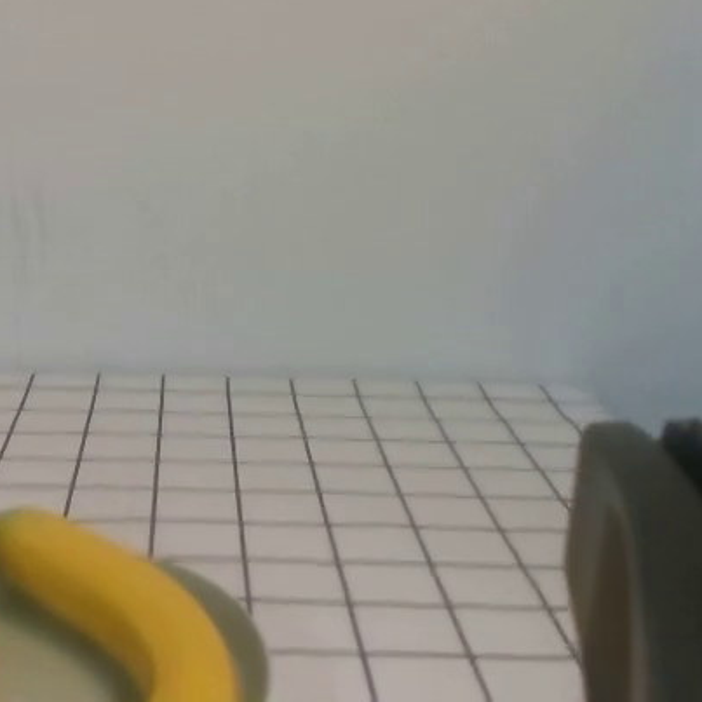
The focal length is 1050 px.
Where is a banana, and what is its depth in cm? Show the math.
Location: (105, 589)
Edges: (89, 636), (150, 565)
Span in the image = √((150 − 89)² + (636 − 565)²) = 94 px
Actual span ≈ 3.9 cm
Depth = focal length × actual span / span in the image = 1050 × 3.9 / 94 = 43.6 cm
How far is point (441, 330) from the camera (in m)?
0.822
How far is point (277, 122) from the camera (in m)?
0.750
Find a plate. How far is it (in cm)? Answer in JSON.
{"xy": [46, 662], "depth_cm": 45.8}
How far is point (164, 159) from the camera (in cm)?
75.4
